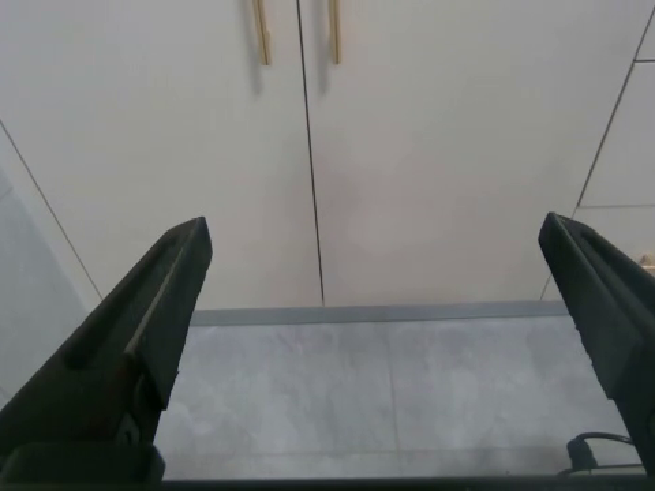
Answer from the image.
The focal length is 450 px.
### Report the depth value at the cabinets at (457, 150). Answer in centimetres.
62 cm

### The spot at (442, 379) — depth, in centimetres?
85 cm

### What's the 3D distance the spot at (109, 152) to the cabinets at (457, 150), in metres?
0.49 m

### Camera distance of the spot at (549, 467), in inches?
28 in

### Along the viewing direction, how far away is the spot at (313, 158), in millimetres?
632 mm

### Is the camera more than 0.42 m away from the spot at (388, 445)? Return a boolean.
true

